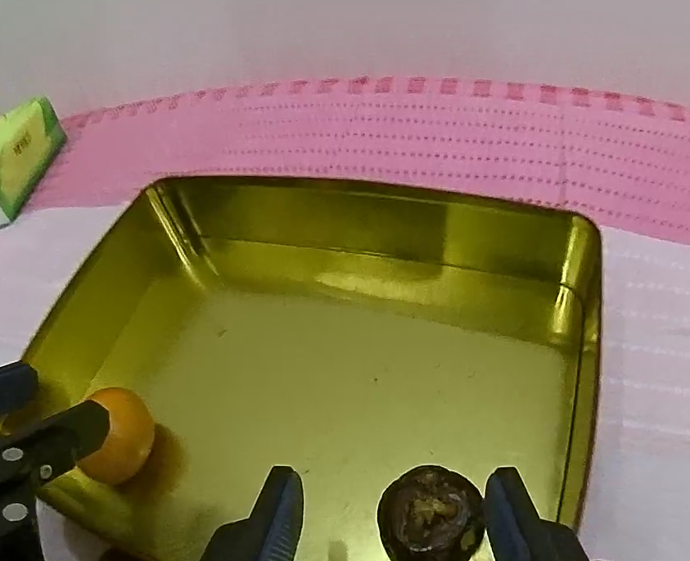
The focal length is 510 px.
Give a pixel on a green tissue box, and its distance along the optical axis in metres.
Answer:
(3, 164), 0.376 metres

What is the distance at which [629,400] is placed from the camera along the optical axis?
18.5 cm

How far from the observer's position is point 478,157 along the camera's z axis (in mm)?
310

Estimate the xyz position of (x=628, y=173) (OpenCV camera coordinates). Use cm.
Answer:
(17.7, -7.4, 28.1)

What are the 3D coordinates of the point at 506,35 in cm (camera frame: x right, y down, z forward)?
(11.6, -19.1, 33.9)

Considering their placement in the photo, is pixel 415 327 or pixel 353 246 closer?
pixel 415 327

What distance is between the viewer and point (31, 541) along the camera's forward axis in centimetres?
9.3

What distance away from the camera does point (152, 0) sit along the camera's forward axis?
1.279 feet

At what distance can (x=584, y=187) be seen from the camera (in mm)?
276

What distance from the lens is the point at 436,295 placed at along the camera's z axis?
240 millimetres

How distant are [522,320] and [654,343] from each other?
6.5cm

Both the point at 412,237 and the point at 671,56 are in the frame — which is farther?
the point at 671,56

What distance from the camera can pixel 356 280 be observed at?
0.837 ft

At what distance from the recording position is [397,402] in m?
0.207

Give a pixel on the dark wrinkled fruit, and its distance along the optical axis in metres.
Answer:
[430, 520], 0.149 metres

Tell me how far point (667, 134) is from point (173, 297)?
34.6 cm

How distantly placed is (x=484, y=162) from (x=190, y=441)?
23.5cm

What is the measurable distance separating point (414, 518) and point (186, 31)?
437mm

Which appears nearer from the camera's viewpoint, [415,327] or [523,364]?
[523,364]
